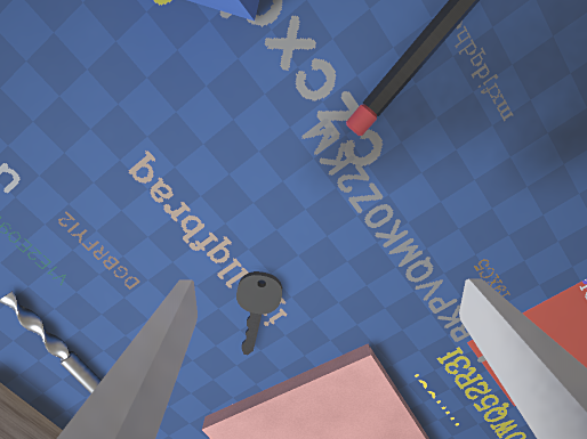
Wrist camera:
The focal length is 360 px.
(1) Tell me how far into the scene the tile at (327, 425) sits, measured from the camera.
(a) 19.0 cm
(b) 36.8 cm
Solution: a
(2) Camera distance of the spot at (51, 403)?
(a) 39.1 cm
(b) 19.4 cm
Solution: b
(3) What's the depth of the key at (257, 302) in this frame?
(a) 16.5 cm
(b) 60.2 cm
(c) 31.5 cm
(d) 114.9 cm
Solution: a
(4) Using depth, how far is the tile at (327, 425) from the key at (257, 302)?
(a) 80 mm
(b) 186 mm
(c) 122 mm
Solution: a
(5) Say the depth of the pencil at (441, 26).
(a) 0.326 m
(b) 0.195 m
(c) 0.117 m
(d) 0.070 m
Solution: c
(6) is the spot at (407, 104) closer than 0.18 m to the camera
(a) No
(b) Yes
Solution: b
